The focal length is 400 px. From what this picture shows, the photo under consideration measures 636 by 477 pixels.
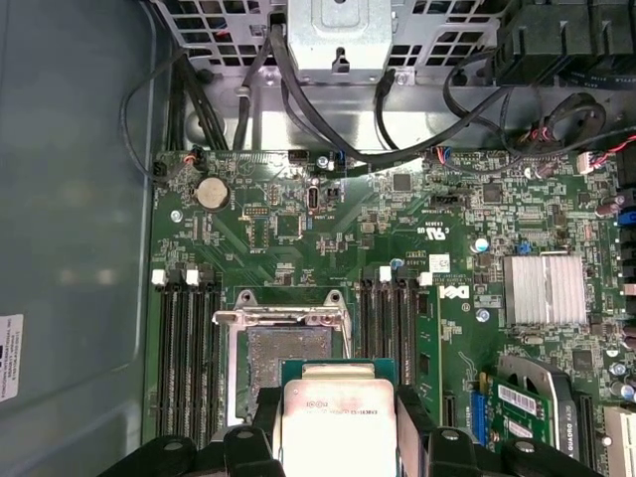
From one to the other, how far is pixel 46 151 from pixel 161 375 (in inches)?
5.71

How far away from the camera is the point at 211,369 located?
0.794 ft

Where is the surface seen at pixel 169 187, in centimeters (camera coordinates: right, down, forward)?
(-9.6, -3.6, 25.8)

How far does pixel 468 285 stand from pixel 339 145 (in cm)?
11.9

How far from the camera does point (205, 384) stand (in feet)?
0.794

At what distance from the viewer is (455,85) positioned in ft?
0.918

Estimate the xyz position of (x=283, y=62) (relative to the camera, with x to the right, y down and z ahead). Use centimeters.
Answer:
(-1.6, -8.9, 19.3)

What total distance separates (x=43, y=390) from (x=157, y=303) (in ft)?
0.301

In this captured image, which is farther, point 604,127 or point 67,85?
point 604,127

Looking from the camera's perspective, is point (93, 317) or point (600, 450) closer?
point (93, 317)

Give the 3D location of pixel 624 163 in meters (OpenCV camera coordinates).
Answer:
(0.199, -0.051, 0.251)

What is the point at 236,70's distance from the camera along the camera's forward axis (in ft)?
0.907

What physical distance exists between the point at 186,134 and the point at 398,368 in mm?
212

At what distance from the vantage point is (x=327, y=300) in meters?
0.247

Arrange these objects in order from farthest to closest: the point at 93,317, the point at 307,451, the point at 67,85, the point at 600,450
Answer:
1. the point at 600,450
2. the point at 93,317
3. the point at 67,85
4. the point at 307,451

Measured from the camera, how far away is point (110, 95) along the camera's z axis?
0.682ft

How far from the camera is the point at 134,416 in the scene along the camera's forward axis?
9.30 inches

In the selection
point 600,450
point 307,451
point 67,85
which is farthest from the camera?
point 600,450

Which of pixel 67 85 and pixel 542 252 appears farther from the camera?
pixel 542 252

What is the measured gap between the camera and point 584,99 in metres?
0.243

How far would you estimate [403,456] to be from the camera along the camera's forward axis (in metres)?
0.133

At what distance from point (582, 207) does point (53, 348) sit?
0.305 m

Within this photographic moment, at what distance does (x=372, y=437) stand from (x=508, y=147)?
196mm
